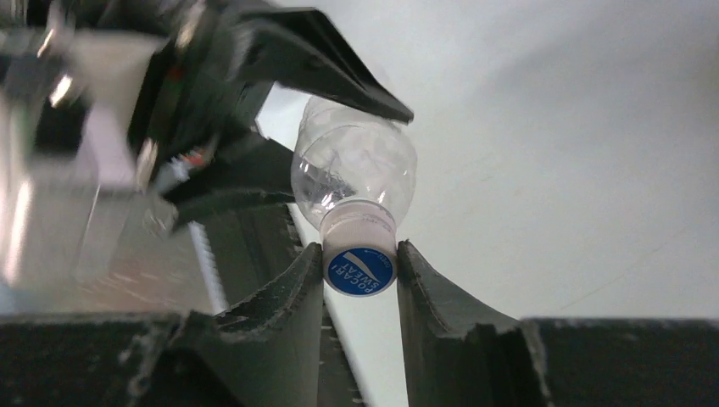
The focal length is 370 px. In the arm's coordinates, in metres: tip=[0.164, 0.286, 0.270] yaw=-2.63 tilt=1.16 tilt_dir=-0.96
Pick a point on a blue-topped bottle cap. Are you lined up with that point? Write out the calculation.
Blue-topped bottle cap: at (359, 270)
Going straight down, the gripper lands at: (360, 247)
Gap right in the image ~ 0.002 m
Gap up in the image ~ -0.010 m
Image right, in the arm's axes = (cos(yaw), sin(yaw)) = (cos(-2.63), sin(-2.63)) = (-0.872, -0.490)
Image up, in the arm's axes = (-sin(yaw), cos(yaw)) = (0.490, -0.872)
Move = gap right * image right + gap up * image up = 0.002 * (-0.872, -0.490) + (-0.010) * (0.490, -0.872) = (-0.007, 0.008) m
New position = tip + move = (0.164, 0.286) + (-0.007, 0.008) = (0.157, 0.294) m
Distance to move = sqrt((-0.007)**2 + 0.008**2) = 0.011 m
Lined up (within 0.02 m)? 0.011 < 0.02, so yes
